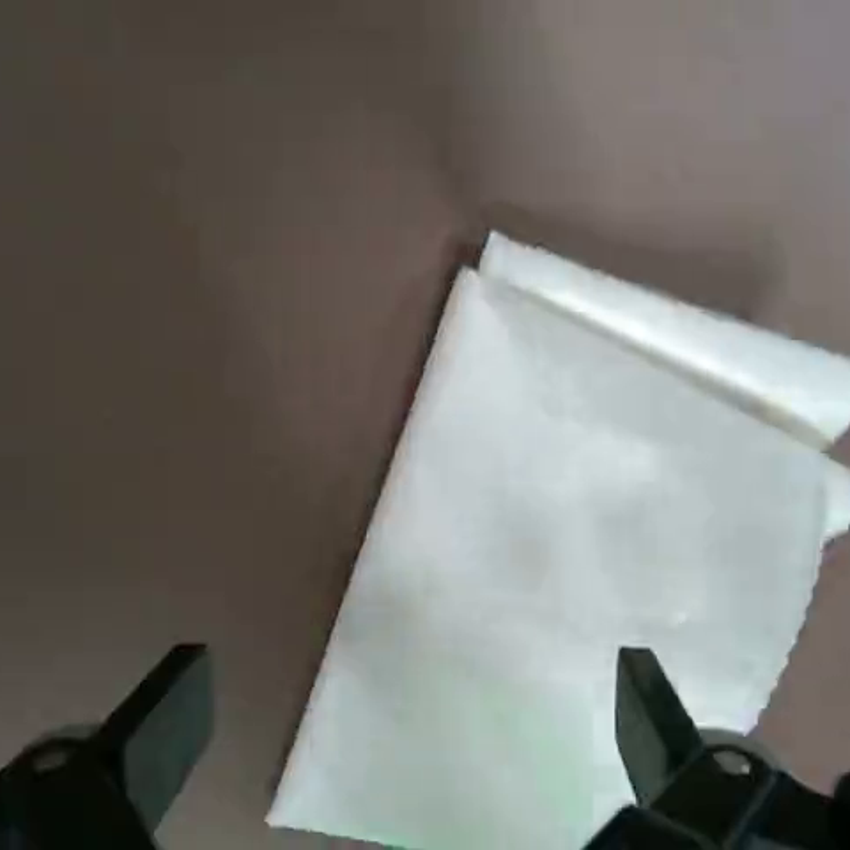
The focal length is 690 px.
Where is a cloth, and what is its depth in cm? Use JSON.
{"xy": [611, 477], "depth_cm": 25.0}
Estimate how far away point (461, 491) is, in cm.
25.1
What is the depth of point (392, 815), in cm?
28.4
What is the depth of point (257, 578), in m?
0.255
